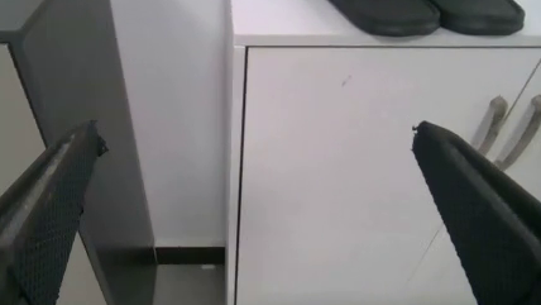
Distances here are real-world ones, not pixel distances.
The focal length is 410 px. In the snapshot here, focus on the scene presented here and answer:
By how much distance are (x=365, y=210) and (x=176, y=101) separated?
28.6cm

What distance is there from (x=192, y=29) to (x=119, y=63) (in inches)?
3.93

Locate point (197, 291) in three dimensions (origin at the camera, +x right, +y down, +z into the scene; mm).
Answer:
(-130, 248, 731)

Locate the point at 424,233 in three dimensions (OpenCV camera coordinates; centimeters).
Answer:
(14.2, 7.6, 40.4)

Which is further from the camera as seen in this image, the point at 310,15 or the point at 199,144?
the point at 199,144

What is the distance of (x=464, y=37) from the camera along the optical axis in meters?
0.283

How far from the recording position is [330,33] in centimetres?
27.0

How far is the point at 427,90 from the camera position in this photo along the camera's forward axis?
0.304 m

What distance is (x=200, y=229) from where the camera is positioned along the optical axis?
0.708m

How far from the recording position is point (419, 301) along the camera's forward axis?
19.42 inches

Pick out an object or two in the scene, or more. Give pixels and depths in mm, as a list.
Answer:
- white cabinet [354,181]: 354 mm

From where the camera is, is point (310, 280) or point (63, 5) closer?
point (63, 5)

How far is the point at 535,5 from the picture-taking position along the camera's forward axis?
317 millimetres

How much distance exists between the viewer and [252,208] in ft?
1.208

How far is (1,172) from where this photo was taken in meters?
0.316

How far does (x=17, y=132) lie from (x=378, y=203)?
0.981 feet

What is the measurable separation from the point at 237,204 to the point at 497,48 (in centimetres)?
22.5

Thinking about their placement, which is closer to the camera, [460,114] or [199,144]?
[460,114]
